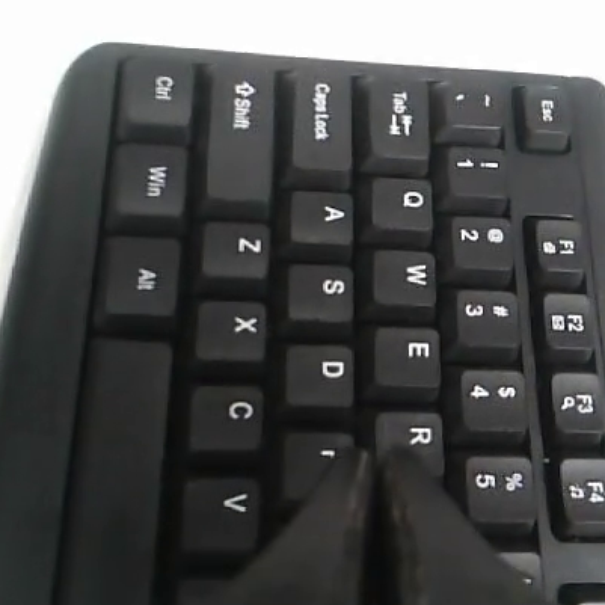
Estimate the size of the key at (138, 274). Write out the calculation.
Actual span: about 2.1 cm
Opposite edges: (134, 330), (142, 237)
Apparent span = sqrt((142 - 134)^2 + (330 - 237)^2) = 93 px
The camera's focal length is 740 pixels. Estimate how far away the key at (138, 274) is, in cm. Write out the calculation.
Distance from the camera = focal length * actual span / apparent span = 740 * 2.1 / 93 = 16.7 cm
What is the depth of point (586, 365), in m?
0.168
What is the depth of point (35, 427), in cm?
15.0
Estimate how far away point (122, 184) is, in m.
0.166
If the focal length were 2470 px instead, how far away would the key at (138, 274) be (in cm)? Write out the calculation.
Distance from the camera = focal length * actual span / apparent span = 2470 * 2.1 / 93 = 55.8 cm
